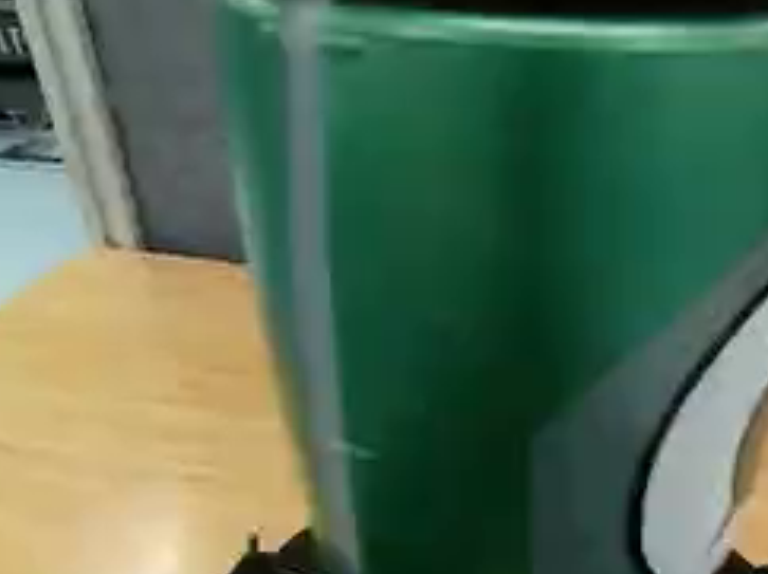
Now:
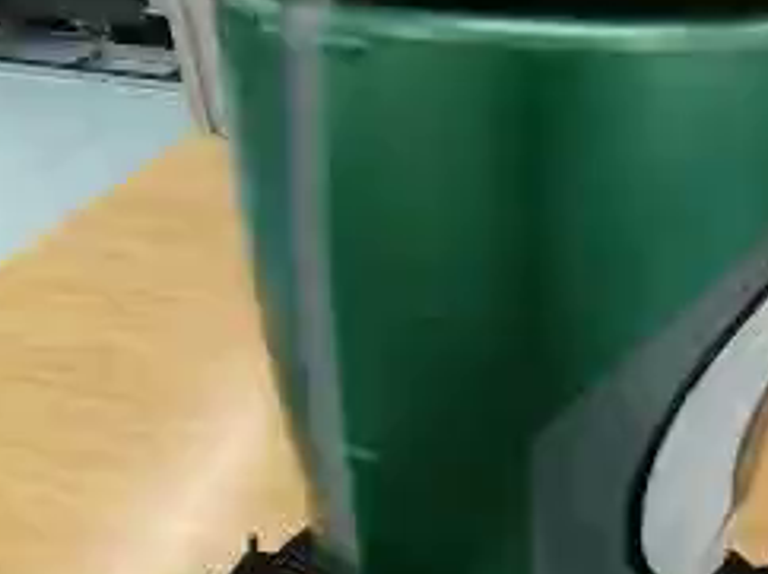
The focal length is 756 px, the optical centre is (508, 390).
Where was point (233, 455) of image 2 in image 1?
out of view
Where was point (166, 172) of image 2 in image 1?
[49, 294]
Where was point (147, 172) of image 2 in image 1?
[27, 295]
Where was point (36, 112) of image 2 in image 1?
out of view
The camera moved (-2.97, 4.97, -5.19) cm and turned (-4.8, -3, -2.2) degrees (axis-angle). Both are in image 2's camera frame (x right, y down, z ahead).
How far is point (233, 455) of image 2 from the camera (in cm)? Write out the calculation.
Match in image 1: out of view, so can't triangulate
Depth by eye ≈ 40.7 cm
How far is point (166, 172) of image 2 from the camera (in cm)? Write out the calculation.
Match in image 1: (49, 294)
Lens distortion: small
Corrected for the turn = (49, 294) rotated by (4.8, 3, 2.2) degrees = (100, 216)
Parallax in x = 100 − 166 = -66 px
Pixels from centre = 100 − 508 = -408 px
Depth = (focal length × move right − pixels from centre × move ahead) ÷ parallax = (756 × (-2.97) − (-408) × (-5.19)) ÷ (-66) = (-2245.32 − 2117.52) ÷ (-66) = -4362.84 ÷ (-66) = 66.1 cm
